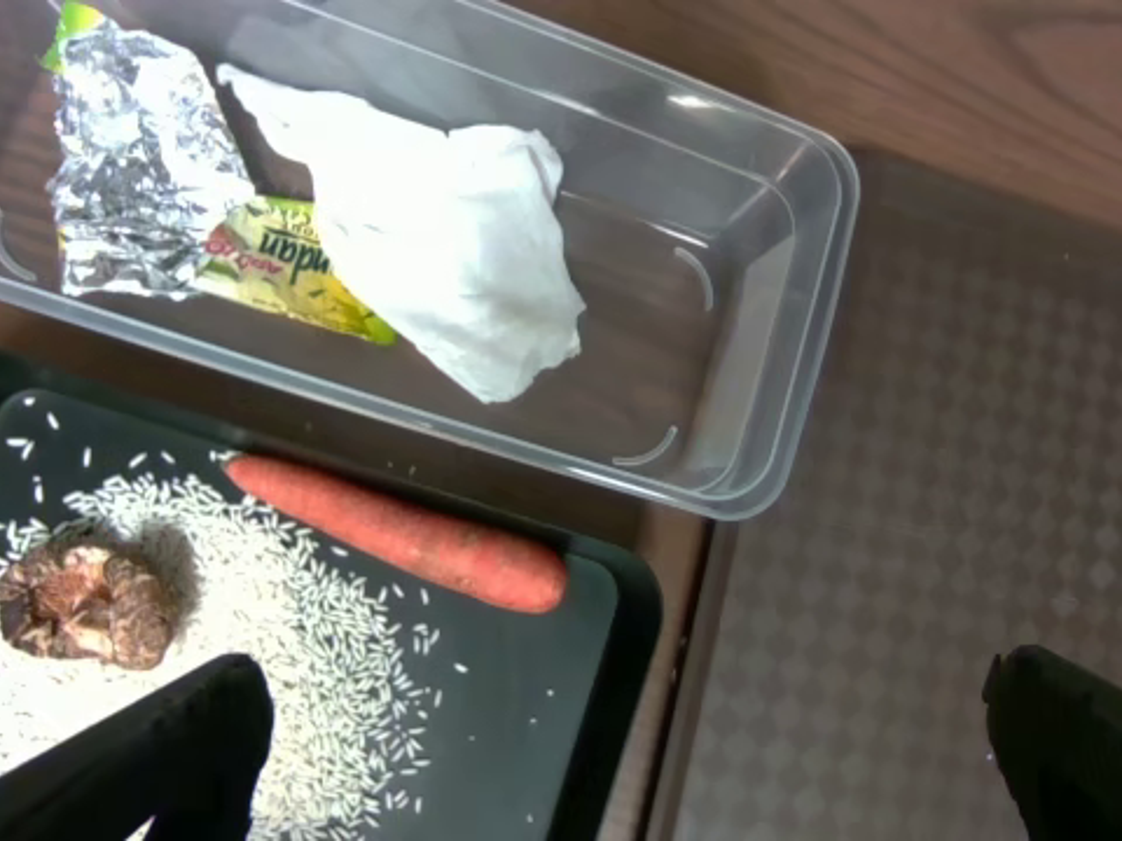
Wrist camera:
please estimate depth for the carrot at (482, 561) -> Around 28.4 cm.
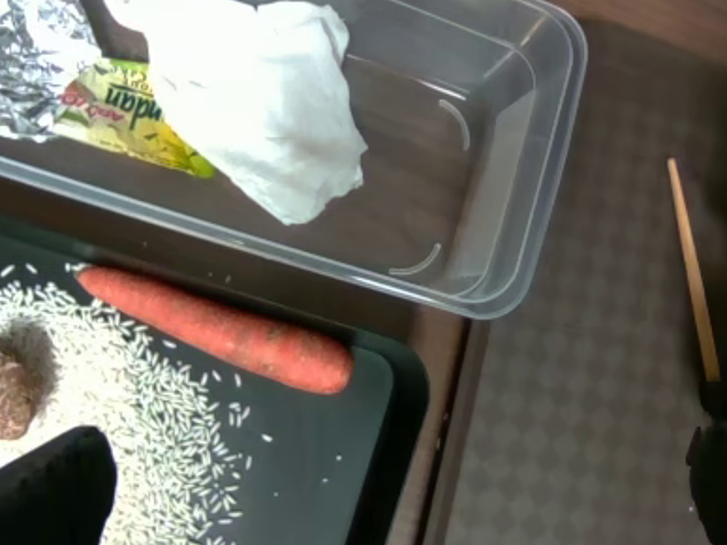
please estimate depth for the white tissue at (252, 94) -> Around 29.1 cm.
